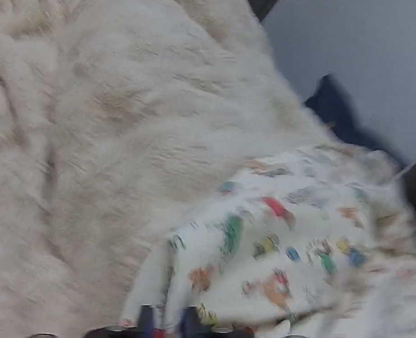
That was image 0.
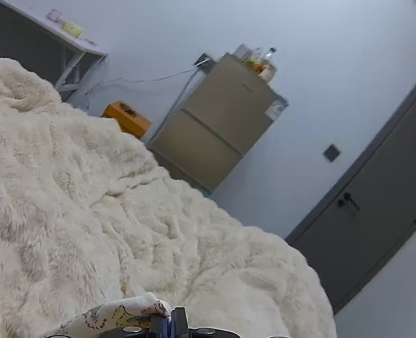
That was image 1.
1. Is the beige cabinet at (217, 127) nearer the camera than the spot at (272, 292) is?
No
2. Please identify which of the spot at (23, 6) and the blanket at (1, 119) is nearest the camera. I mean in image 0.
blanket at (1, 119)
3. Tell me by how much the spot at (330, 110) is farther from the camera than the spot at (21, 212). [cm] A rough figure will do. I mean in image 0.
119
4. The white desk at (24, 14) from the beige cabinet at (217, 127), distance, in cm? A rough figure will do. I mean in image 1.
107
